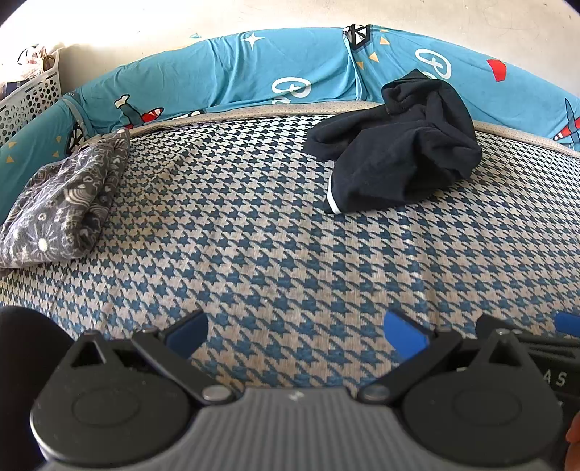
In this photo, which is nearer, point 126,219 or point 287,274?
point 287,274

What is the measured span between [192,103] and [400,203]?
1.556 feet

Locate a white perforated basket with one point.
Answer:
[29,98]

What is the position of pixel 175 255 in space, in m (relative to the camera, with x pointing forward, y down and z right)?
(0.273, 0.007, -0.131)

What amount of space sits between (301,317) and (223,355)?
7.2cm

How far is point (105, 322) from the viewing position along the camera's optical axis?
0.713 ft

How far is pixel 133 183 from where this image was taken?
37.2cm

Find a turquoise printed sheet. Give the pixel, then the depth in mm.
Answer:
(225, 76), 454 mm

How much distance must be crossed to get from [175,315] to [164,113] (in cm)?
49.5

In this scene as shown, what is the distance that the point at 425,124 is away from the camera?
272mm

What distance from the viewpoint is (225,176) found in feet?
1.177

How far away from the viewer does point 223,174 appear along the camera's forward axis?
0.364 metres

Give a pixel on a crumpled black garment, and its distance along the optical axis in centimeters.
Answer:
(395, 145), 26.1 centimeters

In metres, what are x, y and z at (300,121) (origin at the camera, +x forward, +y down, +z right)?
(0.448, -0.229, 0.007)

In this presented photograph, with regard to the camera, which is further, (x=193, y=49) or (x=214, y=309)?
(x=193, y=49)

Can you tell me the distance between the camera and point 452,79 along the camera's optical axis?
1.339ft

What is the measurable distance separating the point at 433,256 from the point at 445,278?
29mm

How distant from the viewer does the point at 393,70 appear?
0.419 meters

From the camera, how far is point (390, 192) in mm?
272

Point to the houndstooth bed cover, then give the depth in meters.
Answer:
(254, 236), 0.286 meters

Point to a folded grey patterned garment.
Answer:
(62, 203)

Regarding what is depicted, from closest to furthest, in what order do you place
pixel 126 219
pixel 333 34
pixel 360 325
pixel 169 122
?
pixel 360 325 < pixel 126 219 < pixel 333 34 < pixel 169 122
